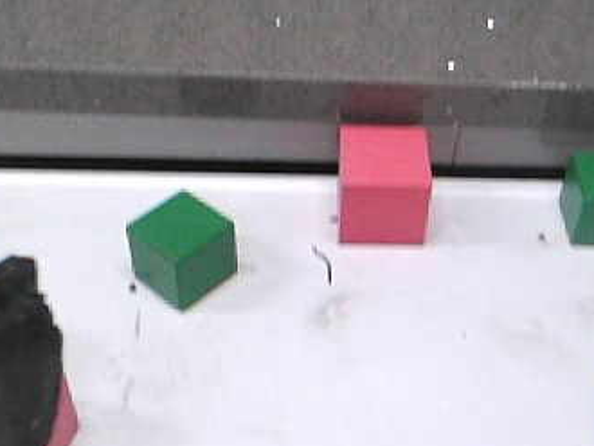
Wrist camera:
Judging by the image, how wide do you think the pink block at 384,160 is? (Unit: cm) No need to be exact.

6 cm

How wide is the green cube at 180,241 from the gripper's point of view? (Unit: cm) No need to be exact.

7 cm

